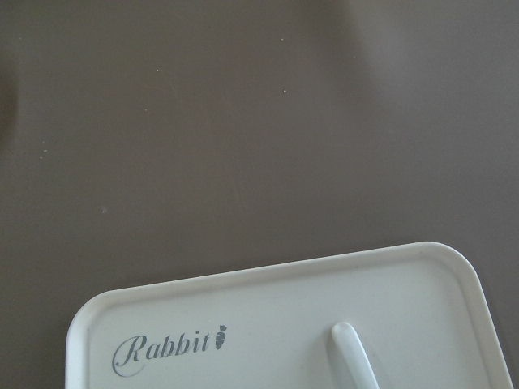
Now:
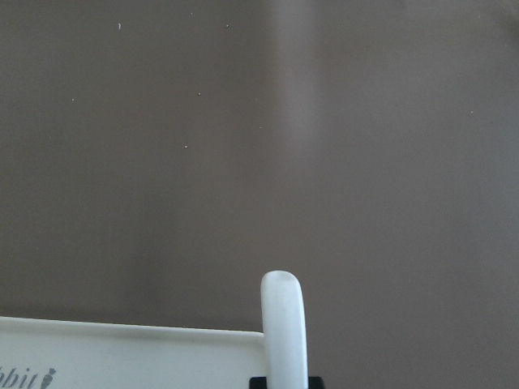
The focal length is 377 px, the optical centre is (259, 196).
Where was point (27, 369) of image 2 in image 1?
[197, 332]
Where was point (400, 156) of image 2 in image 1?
[497, 53]
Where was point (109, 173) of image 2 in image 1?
[219, 129]
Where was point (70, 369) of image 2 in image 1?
[241, 322]
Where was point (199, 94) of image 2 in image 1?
[282, 38]
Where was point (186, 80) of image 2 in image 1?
[266, 28]
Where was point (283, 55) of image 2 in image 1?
out of view
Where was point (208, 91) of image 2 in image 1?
[291, 33]
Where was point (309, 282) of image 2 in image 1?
[451, 187]
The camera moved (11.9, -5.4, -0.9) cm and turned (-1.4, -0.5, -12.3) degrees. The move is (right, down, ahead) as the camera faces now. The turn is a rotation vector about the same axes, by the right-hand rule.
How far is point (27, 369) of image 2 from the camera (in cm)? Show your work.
Same point in image 1: (197, 332)
Lens distortion: small
With the camera's turn undone = (197, 332) rotated by (1.4, 0.5, 12.3) degrees = (175, 306)
Shift in x = 175 - 27 = 148 px
Pixels from centre = 175 - 259 = -84 px
Depth = (focal length * move right - pixels from centre * move ahead) / shift = (377 * 11.9 - (-84) * (-0.9)) / 148 = (4486.3 - 75.6) / 148 = 4410.7 / 148 = 29.8 cm
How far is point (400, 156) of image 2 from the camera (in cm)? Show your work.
Same point in image 1: (497, 53)
Lens distortion: small
With the camera's turn undone = (497, 53) rotated by (1.4, 0.5, 12.3) degrees = (530, 97)
Shift in x = 530 - 400 = 130 px
Pixels from centre = 530 - 259 = 271 px
Depth = (focal length * move right - pixels from centre * move ahead) / shift = (377 * 11.9 - 271 * (-0.9)) / 130 = (4486.3 - (-243.9)) / 130 = 4730.2 / 130 = 36.4 cm
